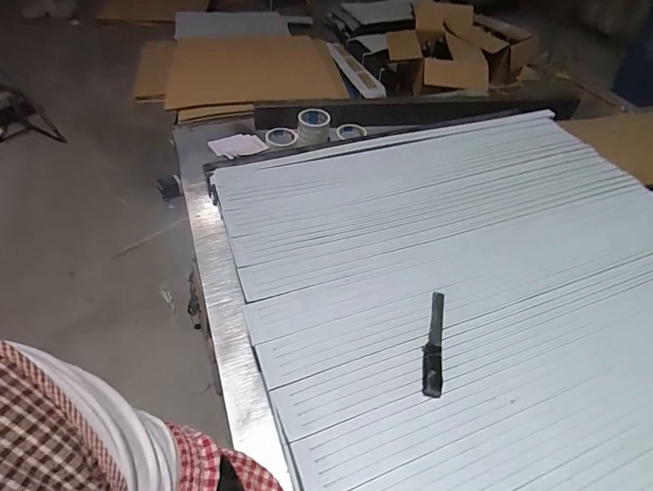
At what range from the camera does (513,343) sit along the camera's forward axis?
66.8 centimetres

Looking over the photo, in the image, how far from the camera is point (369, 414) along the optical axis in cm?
56.9

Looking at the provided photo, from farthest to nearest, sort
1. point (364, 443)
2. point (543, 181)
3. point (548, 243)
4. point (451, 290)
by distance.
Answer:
point (543, 181), point (548, 243), point (451, 290), point (364, 443)

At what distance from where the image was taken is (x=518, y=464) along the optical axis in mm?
542

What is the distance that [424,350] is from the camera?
0.639 metres

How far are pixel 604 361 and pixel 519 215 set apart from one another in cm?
34.5

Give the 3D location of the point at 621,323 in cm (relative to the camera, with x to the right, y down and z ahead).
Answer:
(53.2, 14.0, 69.6)

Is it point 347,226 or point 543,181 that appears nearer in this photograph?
point 347,226

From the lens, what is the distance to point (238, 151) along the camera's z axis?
42.30 inches

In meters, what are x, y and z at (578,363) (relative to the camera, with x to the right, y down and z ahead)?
(0.422, 0.197, 0.648)

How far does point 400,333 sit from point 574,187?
604 millimetres

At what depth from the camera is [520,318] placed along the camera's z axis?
0.696 meters

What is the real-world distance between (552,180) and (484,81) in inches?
69.49

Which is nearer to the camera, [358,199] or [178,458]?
[178,458]

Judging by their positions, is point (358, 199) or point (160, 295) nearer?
point (358, 199)

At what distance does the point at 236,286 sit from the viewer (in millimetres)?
796

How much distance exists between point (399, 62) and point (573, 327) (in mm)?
2281

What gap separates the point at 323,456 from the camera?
52.6cm

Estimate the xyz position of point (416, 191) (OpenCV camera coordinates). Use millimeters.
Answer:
(209, -125, 900)

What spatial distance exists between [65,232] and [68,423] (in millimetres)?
2197

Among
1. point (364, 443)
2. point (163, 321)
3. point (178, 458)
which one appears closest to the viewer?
point (178, 458)

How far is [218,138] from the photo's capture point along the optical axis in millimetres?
1051

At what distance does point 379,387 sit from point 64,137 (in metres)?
2.264
